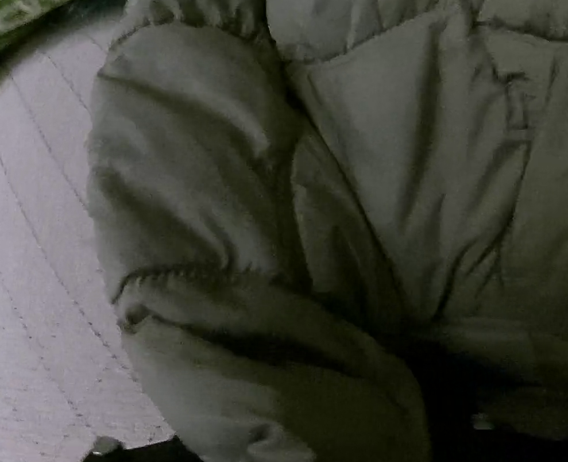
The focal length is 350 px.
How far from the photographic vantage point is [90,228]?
17.6 cm

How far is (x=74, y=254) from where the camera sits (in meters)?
0.171

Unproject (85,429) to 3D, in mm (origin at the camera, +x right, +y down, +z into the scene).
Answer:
(-103, 92, 135)

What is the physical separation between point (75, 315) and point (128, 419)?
0.195 ft

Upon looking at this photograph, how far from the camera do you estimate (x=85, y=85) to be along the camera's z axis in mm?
219

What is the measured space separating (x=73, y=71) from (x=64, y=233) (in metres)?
0.143

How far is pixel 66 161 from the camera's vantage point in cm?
19.5

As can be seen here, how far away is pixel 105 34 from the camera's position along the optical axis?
0.785 feet

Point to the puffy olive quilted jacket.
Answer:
(456, 194)

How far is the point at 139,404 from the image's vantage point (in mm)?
141

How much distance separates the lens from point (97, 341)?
0.502 ft

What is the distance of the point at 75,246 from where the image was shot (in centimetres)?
17.3

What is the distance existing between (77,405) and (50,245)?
8.9cm

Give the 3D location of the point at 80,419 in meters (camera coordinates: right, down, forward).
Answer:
(-0.106, 0.088, 0.137)
